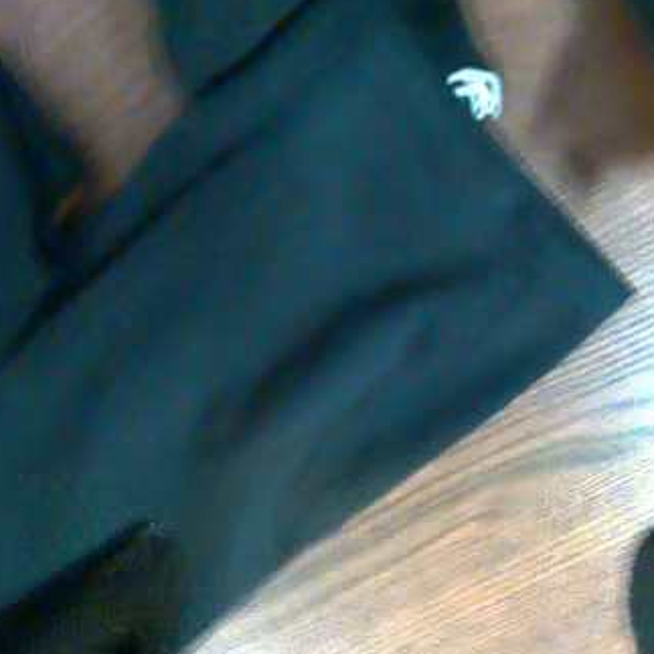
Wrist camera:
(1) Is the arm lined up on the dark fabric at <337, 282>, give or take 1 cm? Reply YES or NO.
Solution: NO
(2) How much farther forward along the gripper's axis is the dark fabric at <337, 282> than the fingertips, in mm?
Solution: About 117 mm, forward only.
